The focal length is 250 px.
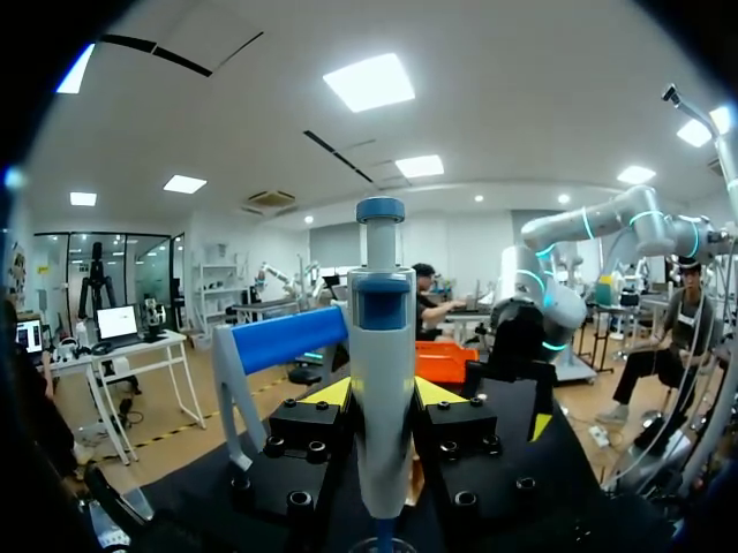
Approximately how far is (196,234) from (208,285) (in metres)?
1.025

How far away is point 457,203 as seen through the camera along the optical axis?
4.658m

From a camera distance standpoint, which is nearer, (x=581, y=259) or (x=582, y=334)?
(x=581, y=259)

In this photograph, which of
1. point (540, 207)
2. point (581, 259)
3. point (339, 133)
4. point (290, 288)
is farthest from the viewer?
point (540, 207)

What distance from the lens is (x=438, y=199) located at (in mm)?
4500

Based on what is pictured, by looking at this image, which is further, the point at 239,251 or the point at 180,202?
the point at 239,251

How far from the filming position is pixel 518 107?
1580 millimetres

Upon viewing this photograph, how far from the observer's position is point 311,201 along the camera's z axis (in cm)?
440.1

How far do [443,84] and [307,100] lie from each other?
45.91 inches

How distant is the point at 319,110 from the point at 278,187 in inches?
80.11

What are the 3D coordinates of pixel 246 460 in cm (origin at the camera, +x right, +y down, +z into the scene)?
(-24.2, 30.8, 30.9)

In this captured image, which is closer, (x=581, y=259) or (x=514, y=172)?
(x=581, y=259)

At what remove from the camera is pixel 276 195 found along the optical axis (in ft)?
12.432

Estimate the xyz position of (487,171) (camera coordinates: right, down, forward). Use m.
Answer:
(1.625, -1.804, 3.201)

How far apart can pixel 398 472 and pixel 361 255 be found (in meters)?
5.894

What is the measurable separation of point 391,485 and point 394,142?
3012 mm

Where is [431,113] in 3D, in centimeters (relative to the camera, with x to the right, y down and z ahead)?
(49.1, -170.1, 189.9)

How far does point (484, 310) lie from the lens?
80.77 inches

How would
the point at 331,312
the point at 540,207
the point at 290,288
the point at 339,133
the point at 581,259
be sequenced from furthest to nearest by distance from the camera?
the point at 540,207 > the point at 290,288 > the point at 339,133 > the point at 581,259 > the point at 331,312

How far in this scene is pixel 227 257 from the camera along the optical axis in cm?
432.2

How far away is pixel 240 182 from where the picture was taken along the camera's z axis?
2.995m

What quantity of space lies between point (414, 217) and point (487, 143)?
3.144 metres

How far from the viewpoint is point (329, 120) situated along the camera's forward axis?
6.405ft
